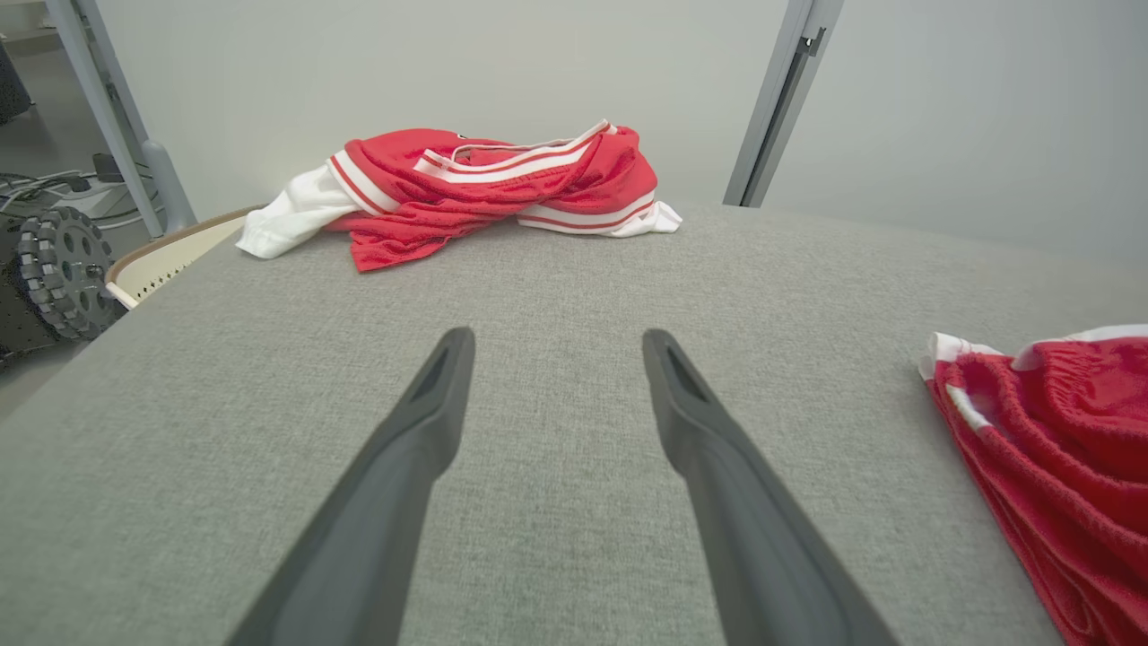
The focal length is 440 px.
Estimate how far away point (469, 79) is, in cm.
63.7
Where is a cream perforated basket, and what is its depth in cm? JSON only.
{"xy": [157, 261], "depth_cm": 65.0}
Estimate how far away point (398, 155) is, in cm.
38.5
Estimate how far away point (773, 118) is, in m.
0.65
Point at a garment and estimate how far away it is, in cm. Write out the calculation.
Location: (420, 185)
Opposite edges: (247, 218), (649, 167)
Size in the image = sqrt((649 - 247)^2 + (218 - 167)^2) = 405 px
Actual size: about 29.9 cm
Distance = focal length * actual size / size in the image = 440 * 29.9 / 405 = 32.5 cm
